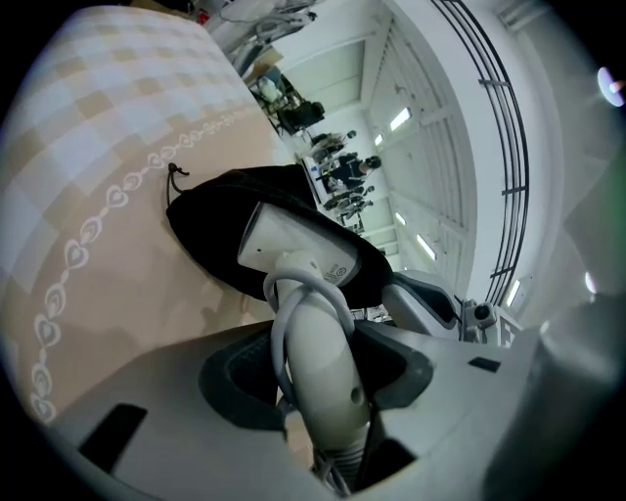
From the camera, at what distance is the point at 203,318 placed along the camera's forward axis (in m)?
0.105

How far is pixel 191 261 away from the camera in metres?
0.108

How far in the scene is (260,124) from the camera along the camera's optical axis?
26.6 cm

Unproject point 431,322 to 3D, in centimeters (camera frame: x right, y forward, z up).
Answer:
(10.0, 9.9, -6.4)

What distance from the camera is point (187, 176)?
11.5 centimetres

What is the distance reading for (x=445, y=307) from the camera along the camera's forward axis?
0.122m

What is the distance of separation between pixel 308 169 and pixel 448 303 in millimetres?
1736

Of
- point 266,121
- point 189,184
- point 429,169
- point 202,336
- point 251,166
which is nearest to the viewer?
point 202,336

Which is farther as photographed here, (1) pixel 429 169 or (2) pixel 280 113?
(1) pixel 429 169

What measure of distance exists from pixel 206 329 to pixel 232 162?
0.211 m

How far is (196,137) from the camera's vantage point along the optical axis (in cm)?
12.4

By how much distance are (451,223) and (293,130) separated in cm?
358.5

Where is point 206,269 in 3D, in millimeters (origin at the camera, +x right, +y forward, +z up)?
(-101, 120, -20)

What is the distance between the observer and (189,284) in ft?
0.334

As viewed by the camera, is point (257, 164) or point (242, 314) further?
point (257, 164)

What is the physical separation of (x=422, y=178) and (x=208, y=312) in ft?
14.187

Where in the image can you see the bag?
(221, 206)

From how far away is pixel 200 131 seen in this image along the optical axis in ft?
0.422
